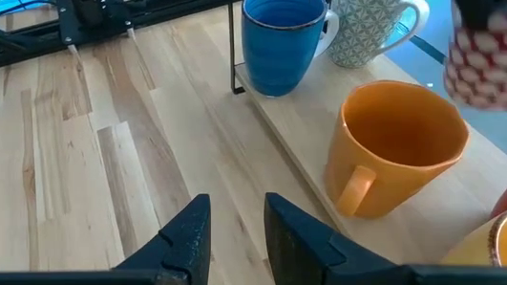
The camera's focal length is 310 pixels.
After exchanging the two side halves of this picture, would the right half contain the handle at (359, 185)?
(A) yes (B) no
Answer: (B)
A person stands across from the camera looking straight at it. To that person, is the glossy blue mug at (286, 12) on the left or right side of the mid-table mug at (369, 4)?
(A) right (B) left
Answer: (A)
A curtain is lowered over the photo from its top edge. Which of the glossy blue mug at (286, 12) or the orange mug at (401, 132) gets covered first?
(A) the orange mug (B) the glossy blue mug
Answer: (B)
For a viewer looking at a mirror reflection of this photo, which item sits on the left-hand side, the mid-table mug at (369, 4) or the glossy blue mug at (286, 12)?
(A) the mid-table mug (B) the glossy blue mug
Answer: (A)
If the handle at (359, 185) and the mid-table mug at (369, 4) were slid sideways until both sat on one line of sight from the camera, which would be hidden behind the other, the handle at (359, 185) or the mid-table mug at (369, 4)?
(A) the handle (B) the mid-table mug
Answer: (B)
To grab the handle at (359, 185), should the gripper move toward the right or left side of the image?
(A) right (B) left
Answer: (A)
